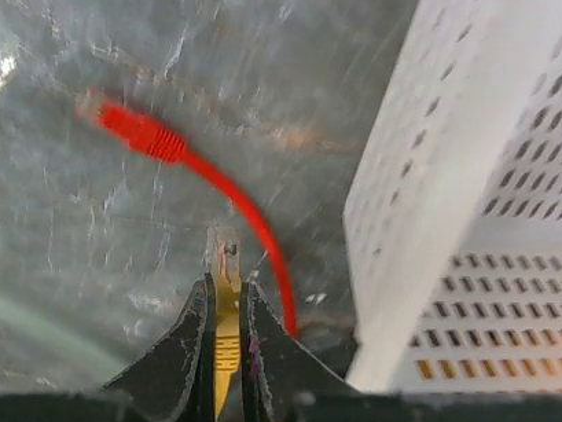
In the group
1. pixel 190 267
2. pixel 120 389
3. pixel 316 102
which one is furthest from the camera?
pixel 190 267

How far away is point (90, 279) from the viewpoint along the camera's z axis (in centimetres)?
23.7

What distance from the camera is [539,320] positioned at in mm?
251

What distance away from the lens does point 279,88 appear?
8.34 inches

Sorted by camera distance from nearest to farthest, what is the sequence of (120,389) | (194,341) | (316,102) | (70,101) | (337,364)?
(120,389) < (194,341) < (70,101) < (316,102) < (337,364)

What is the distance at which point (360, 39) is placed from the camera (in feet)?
0.69

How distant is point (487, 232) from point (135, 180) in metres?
0.17

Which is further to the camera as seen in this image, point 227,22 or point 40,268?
point 40,268

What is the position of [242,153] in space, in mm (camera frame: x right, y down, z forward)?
(-16, -24, 223)

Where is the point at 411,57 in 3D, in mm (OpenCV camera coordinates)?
(48, -56, 202)

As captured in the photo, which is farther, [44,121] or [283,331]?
[44,121]

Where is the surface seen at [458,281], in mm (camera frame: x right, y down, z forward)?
(82, 33, 256)

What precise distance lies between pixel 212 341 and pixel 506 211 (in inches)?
8.20

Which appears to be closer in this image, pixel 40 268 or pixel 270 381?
pixel 270 381

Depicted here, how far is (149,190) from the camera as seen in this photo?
0.22 metres

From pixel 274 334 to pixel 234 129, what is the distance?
0.13 metres

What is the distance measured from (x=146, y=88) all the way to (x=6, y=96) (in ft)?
0.16

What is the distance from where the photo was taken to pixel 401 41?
216 mm

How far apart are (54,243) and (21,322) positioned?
4.8 cm

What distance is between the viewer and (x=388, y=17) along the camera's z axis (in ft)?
0.69

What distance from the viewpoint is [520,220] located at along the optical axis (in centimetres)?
27.3

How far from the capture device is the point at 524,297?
0.26m

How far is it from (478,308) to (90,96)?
19.0 centimetres
